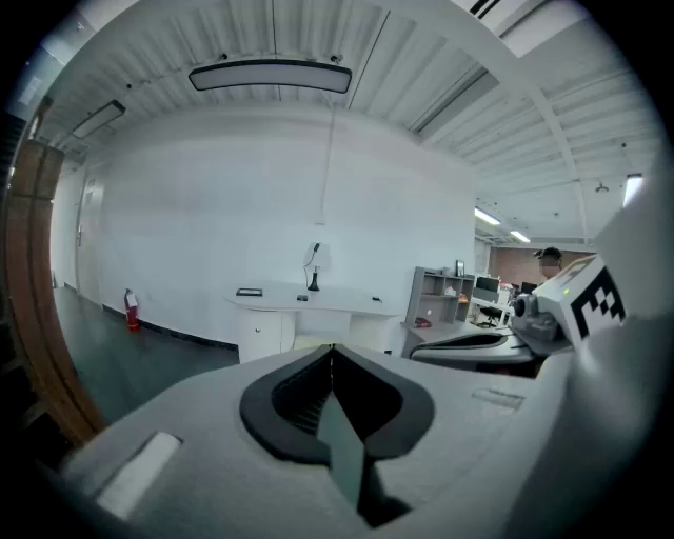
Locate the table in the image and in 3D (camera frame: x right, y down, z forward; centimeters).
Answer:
(306,305), at (-16.3, 21.3, 88.2)

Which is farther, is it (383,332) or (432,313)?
(432,313)

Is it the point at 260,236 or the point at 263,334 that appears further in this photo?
the point at 260,236

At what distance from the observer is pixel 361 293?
52.58 inches

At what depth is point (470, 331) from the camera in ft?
4.794

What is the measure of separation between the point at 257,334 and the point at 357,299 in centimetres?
70.7

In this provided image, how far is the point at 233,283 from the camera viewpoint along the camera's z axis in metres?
1.279

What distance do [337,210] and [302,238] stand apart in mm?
402

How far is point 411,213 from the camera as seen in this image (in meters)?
1.516

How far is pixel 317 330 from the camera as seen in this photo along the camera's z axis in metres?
1.453

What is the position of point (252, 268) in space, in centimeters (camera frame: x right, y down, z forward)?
(-73.0, 0.5, 129.9)

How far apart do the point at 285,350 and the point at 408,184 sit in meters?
1.872

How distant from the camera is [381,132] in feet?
4.488

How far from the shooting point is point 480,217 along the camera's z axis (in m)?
2.366

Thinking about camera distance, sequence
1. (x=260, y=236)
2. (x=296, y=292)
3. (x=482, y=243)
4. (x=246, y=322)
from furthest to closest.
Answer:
(x=482, y=243) > (x=260, y=236) > (x=296, y=292) > (x=246, y=322)

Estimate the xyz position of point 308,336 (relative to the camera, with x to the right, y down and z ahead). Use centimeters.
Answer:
(-21.0, 51.5, 114.1)

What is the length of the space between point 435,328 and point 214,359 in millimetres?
2218

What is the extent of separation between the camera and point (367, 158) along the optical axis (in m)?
1.371
